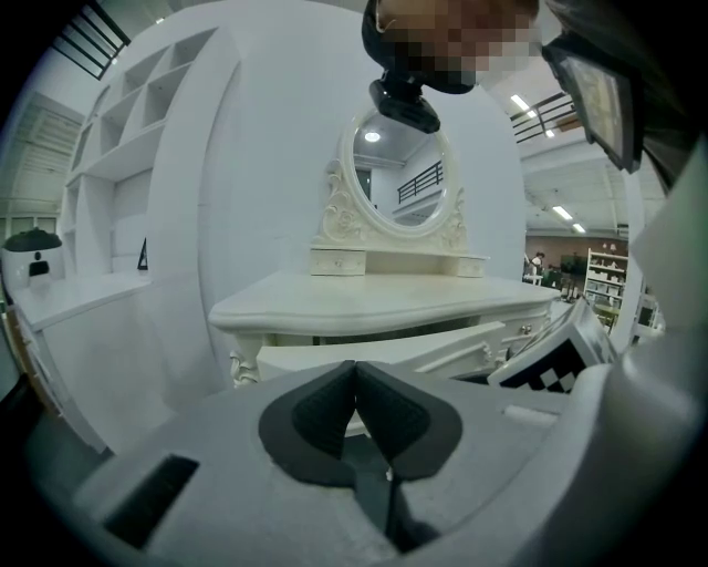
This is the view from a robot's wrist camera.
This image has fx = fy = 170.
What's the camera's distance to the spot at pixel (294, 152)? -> About 53.3 cm.
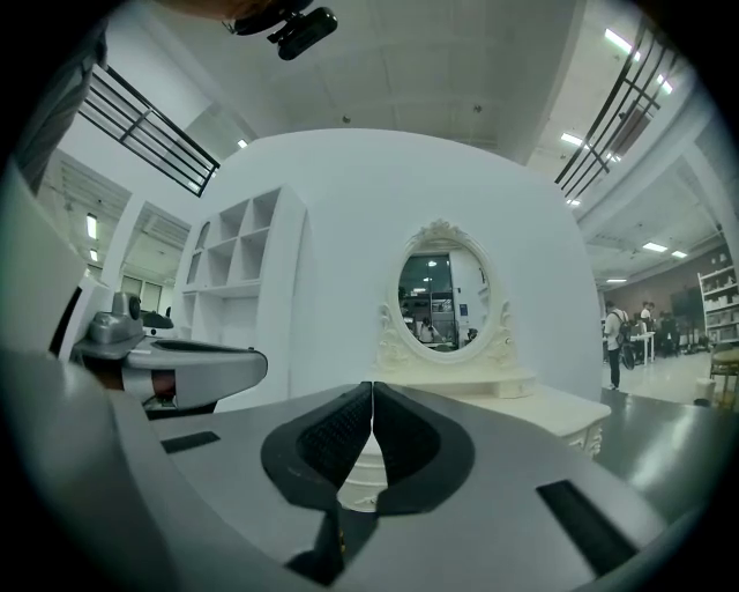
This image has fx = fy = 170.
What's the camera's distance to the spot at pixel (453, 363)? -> About 70.9 cm.
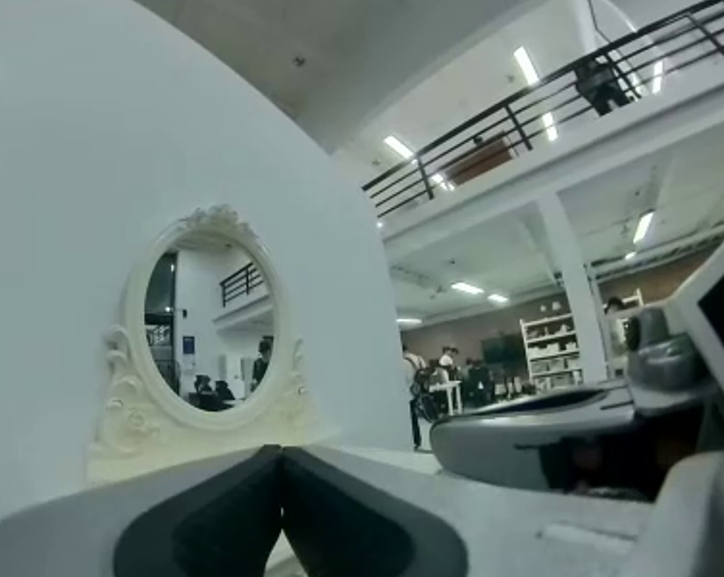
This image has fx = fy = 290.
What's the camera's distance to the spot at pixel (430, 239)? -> About 392.0 cm.
